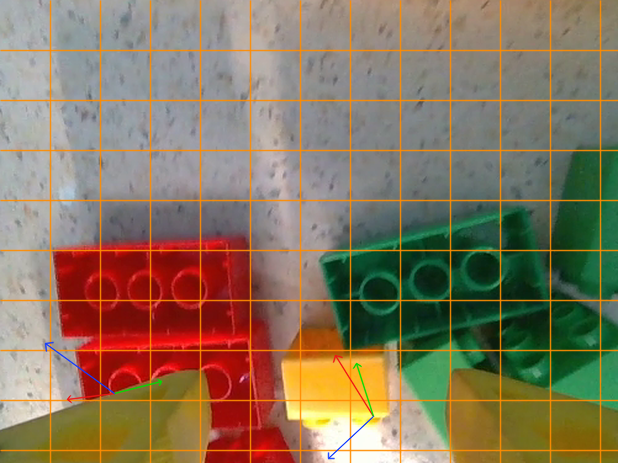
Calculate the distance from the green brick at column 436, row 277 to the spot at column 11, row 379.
17.7 centimeters
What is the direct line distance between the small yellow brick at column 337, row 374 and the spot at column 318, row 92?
9.5 centimeters
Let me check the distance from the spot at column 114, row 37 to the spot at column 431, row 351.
15.8 centimeters
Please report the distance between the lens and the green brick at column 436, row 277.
15.0 centimeters
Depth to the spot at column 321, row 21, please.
16.6 centimeters
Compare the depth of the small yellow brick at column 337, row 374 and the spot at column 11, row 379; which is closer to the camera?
the small yellow brick at column 337, row 374
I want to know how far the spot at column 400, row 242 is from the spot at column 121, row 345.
10.0 centimeters
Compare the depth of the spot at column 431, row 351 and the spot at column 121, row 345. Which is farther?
the spot at column 121, row 345
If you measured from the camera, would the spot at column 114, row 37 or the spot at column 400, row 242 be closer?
the spot at column 400, row 242
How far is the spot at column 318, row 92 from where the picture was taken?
16.9 centimeters
